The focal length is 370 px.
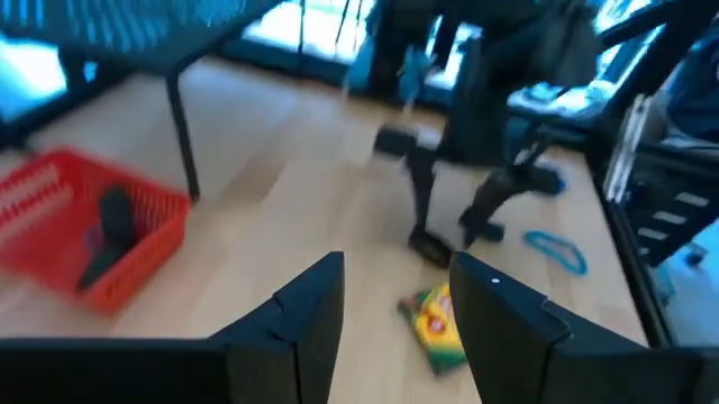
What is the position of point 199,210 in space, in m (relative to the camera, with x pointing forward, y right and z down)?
(0.388, -0.175, 0.005)

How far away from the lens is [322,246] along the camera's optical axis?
379mm

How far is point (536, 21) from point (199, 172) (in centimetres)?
37.4

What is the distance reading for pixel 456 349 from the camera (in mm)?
311

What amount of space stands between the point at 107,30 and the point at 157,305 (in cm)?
24.5

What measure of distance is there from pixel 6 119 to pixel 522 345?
55.8 cm

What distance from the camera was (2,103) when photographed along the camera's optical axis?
43.2cm

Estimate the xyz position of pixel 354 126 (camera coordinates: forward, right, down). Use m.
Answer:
(0.545, -0.013, -0.119)

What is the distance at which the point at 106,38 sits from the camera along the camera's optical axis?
30.7cm

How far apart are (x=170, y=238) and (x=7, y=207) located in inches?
5.55

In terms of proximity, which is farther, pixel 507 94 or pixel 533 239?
pixel 533 239

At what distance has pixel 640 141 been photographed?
0.594 metres

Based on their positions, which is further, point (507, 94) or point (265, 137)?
point (265, 137)

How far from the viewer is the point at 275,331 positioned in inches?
2.39

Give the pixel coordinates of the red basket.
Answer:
(94,226)

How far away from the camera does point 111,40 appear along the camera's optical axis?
305 mm

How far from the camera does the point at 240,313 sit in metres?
0.314

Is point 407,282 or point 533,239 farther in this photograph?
point 533,239
